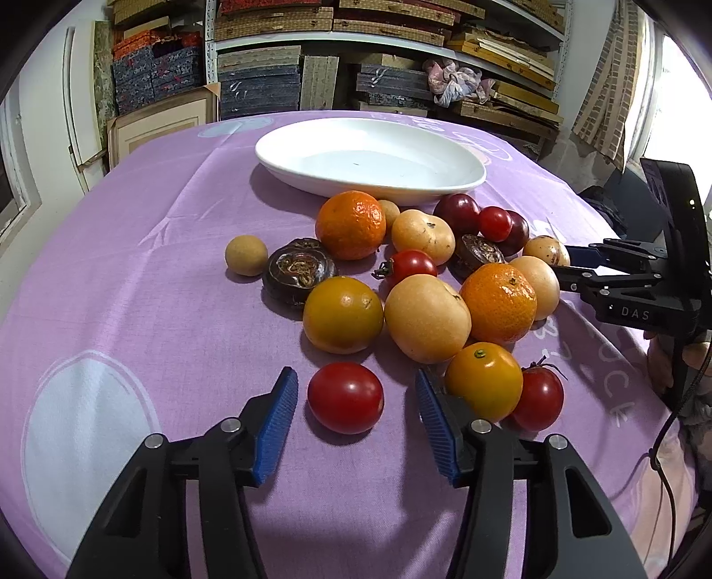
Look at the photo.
Does the small red tomato at column 345, row 397 fall at a range of less than 2.6 inches from the camera?
nope
Compute the norm of the vector from the point at column 247, row 124 to the orange-yellow fruit at column 483, row 381. Measure in inches. Answer in a sentence.
From the point at column 247, row 124 to the orange-yellow fruit at column 483, row 381 it is 23.4 inches.
Is the point at column 329, row 140 at less than 20 inches from the camera?
yep
Along the viewing direction, how far away is the point at column 541, row 238 (inches)? Answer in a sentence.
The point at column 541, row 238 lies at roughly 7.2 inches from the camera.
Quick one: depth of the point at column 307, row 509 (inches)? Answer in a sentence.
From where the picture was taken, the point at column 307, row 509 is about 3.5 inches away.
Figure out the depth difference between the point at column 247, row 124 and the closer point at column 413, row 272
Measure in inches. Answer in a sentence.
Along the optical axis, the point at column 247, row 124 is offset behind the point at column 413, row 272 by 11.7 inches.
Find the distance between the orange-yellow fruit at column 483, row 381 and the camera. Measure in inches. Answer in a sentence.
The orange-yellow fruit at column 483, row 381 appears at a camera distance of 3.8 inches.
